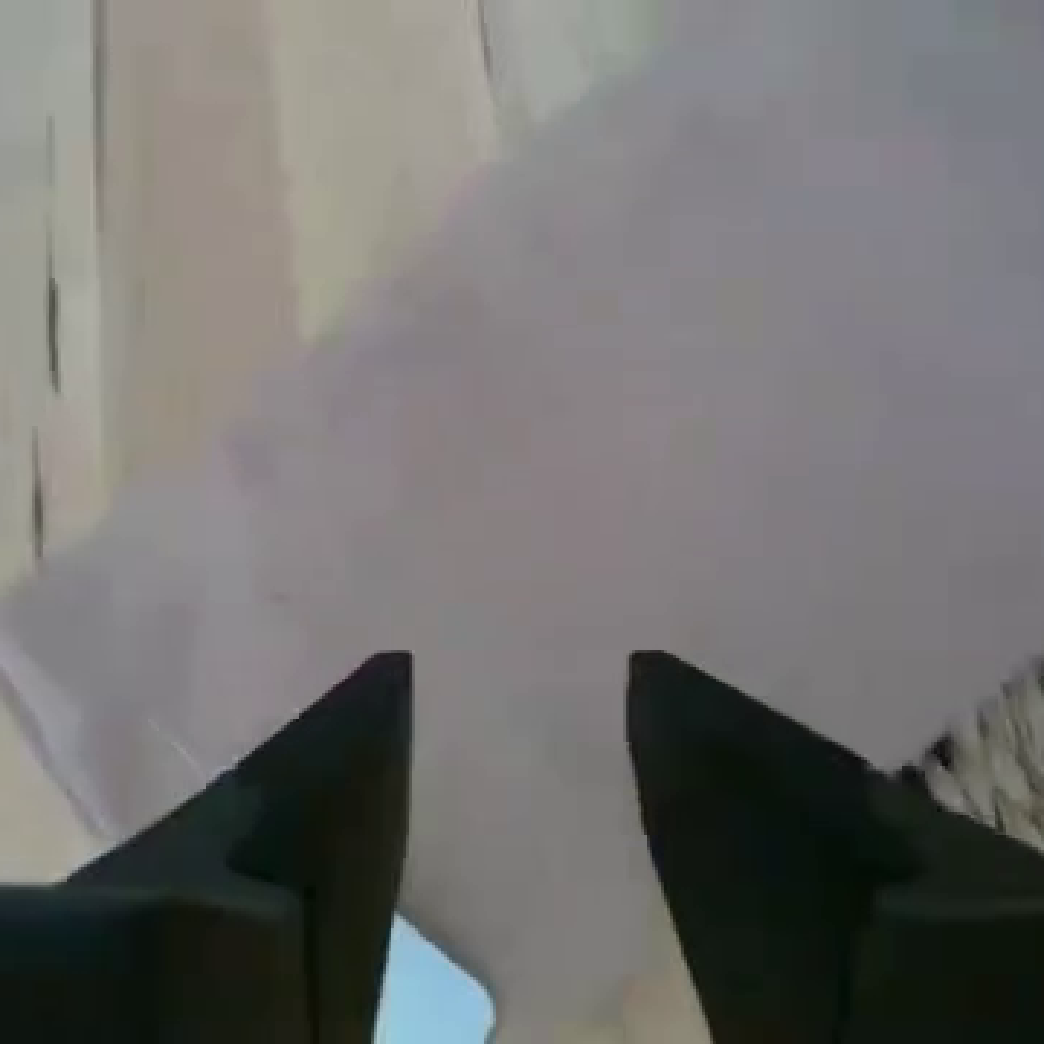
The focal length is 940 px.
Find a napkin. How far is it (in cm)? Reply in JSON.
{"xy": [729, 436], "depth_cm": 16.4}
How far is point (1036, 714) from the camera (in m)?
0.15
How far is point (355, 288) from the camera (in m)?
0.18
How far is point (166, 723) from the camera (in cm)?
17.5
